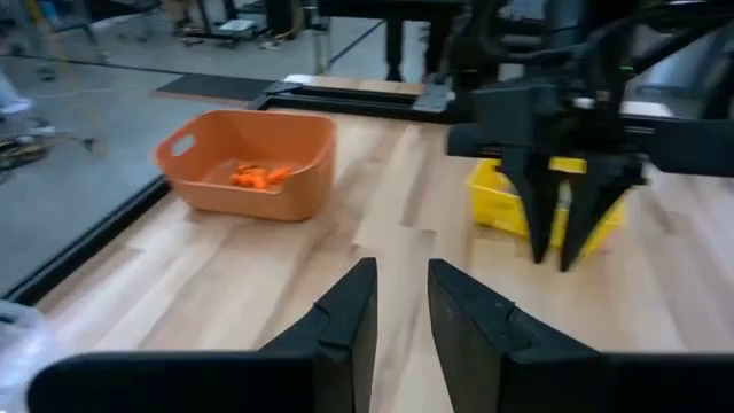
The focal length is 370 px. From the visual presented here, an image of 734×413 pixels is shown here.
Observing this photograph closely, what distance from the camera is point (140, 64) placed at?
3546mm

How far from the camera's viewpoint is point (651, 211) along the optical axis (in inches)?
17.63

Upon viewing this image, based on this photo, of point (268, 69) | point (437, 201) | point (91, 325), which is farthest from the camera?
point (268, 69)

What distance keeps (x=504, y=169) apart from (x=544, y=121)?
0.08 m

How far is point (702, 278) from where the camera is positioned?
14.42 inches

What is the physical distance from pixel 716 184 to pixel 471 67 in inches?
14.44

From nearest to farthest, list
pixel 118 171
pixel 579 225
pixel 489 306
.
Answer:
pixel 489 306 → pixel 579 225 → pixel 118 171

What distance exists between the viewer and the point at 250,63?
3.50 m

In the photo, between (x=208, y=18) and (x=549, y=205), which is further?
(x=208, y=18)

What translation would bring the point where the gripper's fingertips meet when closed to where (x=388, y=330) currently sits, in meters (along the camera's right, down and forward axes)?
(0.006, 0.088, 0.219)

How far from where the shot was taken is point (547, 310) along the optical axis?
1.120 ft

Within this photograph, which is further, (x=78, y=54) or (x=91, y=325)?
(x=78, y=54)

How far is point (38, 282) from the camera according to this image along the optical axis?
1.182 ft

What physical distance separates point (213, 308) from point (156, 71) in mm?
3815

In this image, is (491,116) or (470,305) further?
(491,116)

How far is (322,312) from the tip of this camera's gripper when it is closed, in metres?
0.04

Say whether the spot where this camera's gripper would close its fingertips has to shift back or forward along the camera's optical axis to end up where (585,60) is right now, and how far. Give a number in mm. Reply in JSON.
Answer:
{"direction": "forward", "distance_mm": 102}

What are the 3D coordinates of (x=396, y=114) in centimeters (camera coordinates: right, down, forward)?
(4.6, -16.9, 65.8)

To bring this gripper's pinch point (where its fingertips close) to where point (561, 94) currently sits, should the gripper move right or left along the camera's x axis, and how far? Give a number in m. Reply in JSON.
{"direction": "right", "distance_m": 0.086}

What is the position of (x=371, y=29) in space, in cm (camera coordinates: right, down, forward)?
(0.8, -190.9, 391.5)

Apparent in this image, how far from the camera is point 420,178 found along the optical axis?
0.51m

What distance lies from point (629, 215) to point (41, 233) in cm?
223.5

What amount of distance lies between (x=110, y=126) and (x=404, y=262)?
289.8cm

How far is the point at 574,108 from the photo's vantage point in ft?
0.63

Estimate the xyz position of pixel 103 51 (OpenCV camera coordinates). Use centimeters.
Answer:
(-285.1, -169.9, 393.2)

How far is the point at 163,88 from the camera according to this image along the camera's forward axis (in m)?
3.08

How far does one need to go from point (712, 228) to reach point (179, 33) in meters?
4.81
